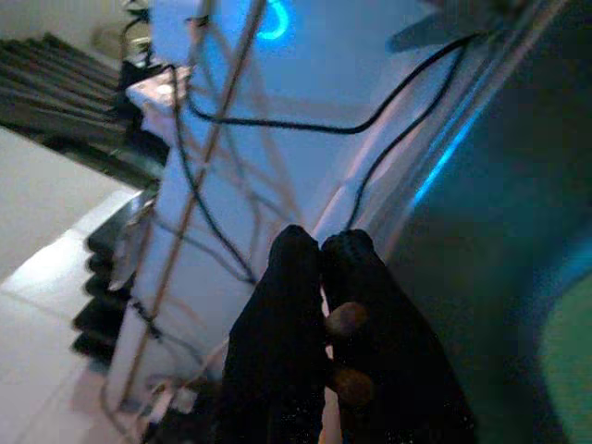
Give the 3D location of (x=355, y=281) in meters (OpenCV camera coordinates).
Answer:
(0.013, 0.013, 0.076)

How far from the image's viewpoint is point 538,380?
11.01 inches

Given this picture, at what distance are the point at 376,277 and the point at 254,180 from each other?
1.196 ft

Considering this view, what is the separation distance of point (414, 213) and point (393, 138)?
98 mm

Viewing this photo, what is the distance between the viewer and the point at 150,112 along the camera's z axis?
16.21 inches

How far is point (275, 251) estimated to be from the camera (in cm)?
9.1

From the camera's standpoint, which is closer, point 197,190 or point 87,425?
point 197,190

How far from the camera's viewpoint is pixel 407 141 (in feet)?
1.197

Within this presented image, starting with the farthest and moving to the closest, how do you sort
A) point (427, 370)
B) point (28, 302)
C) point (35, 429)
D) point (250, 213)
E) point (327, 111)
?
point (28, 302) > point (35, 429) > point (250, 213) > point (327, 111) > point (427, 370)

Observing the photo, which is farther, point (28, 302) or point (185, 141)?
point (28, 302)

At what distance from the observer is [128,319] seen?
606 millimetres

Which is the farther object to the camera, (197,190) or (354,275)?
(197,190)

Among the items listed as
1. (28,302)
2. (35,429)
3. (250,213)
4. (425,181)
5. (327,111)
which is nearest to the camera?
(425,181)

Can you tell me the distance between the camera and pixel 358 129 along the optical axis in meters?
0.333

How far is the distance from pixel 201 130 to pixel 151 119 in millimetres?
84

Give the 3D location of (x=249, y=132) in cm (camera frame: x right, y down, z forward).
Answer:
(-4.6, -9.1, 39.9)

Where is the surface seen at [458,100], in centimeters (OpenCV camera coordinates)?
(13.7, -9.6, 30.0)

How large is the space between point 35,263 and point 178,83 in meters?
0.836

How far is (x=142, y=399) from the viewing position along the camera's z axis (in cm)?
75.4

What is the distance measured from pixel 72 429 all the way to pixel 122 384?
16.2 cm

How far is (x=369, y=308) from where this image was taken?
6.9cm

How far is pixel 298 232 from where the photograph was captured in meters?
0.097
